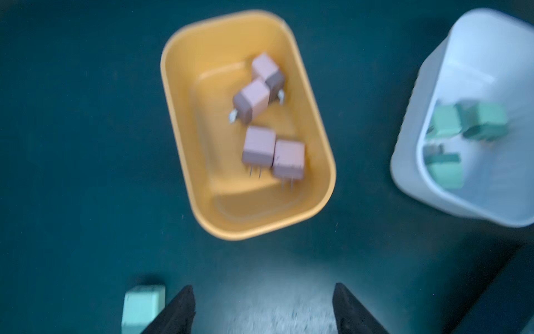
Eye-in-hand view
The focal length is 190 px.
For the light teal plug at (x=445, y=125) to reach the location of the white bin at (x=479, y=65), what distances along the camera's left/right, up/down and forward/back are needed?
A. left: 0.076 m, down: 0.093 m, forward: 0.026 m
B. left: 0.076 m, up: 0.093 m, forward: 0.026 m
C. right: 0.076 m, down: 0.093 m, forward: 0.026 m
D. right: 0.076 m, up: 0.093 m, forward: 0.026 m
D.
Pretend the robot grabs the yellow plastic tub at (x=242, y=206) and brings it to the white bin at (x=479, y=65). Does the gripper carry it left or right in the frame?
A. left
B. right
B.
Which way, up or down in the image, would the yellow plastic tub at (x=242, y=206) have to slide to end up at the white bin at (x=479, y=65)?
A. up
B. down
A.
